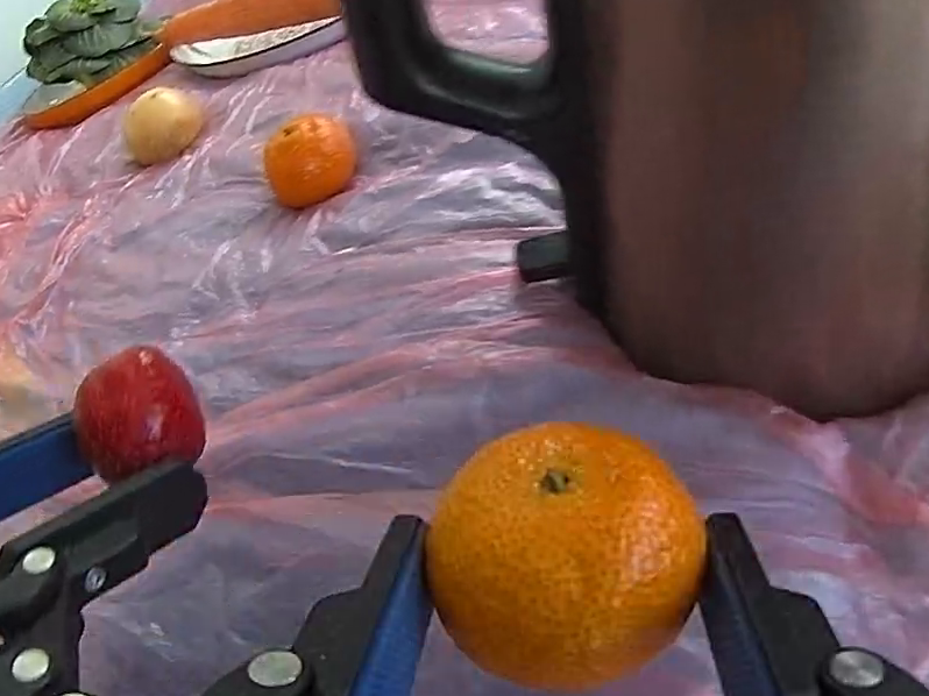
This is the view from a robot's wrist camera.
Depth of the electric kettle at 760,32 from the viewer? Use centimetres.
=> about 13.7 cm
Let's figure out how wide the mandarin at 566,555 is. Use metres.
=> about 0.043 m
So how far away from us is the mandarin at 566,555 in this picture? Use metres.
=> about 0.098 m
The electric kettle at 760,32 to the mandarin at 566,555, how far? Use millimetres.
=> about 111 mm
